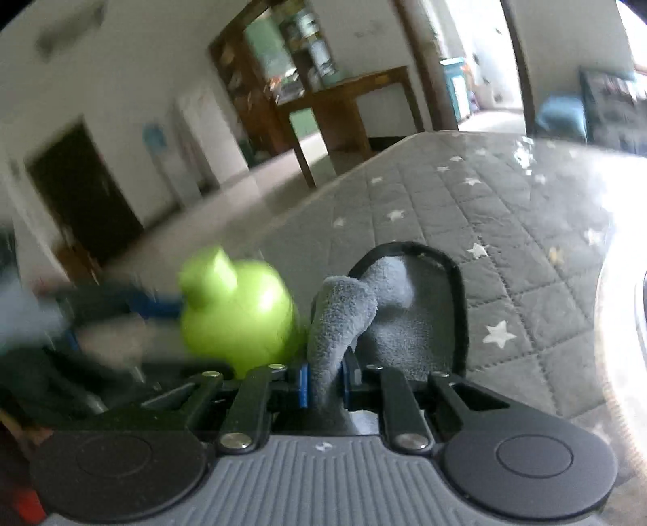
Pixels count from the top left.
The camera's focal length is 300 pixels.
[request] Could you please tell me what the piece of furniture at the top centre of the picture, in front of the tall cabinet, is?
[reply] A wooden table
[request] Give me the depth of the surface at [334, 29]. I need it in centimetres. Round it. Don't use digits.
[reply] One hundred ninety-two centimetres.
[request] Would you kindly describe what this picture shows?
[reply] A gripper holds a grey cloth item with dark edging near a quilted, star-patterned surface, with a bright green object nearby and a room with wooden furniture behind.
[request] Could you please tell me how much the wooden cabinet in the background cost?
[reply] I can't tell from the photo.
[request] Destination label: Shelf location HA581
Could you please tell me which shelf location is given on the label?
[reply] The shelf location is HA581.
